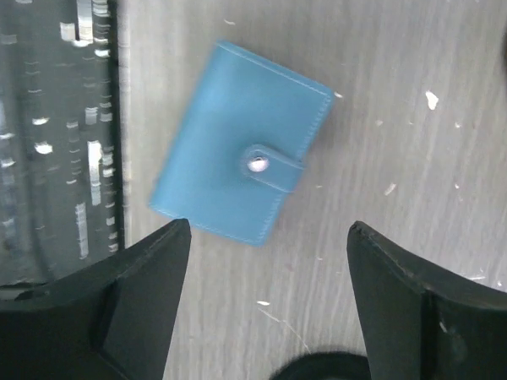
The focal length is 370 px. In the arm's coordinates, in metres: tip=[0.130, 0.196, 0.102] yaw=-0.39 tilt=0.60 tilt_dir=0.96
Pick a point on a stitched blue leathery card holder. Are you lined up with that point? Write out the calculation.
Stitched blue leathery card holder: pixel (258, 109)
Spot straight below the gripper: (250, 181)
Gap right in the picture ~ 0.005 m
Gap up in the picture ~ 0.041 m
Picture right, in the arm's axes = (cos(yaw), sin(yaw)) = (cos(-0.39), sin(-0.39)) = (0.925, -0.380)
Picture up, in the arm's axes = (-sin(yaw), cos(yaw)) = (0.380, 0.925)
Move = gap right * picture right + gap up * picture up = 0.005 * (0.925, -0.380) + 0.041 * (0.380, 0.925) = (0.020, 0.036) m
New position = tip + move = (0.130, 0.196) + (0.020, 0.036) = (0.150, 0.232) m
Distance to move = sqrt(0.020**2 + 0.036**2) = 0.041 m
Lined up (within 0.02 m)? 0.041 >= 0.02, so no
